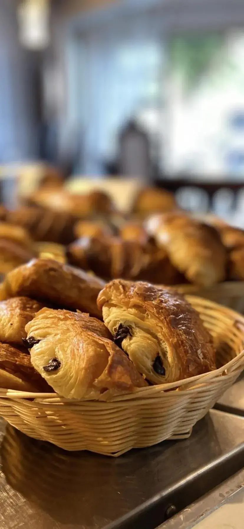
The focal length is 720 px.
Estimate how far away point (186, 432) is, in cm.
61.9
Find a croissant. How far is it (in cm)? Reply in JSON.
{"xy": [79, 356], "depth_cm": 54.4}
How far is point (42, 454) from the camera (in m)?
0.604
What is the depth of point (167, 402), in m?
0.554
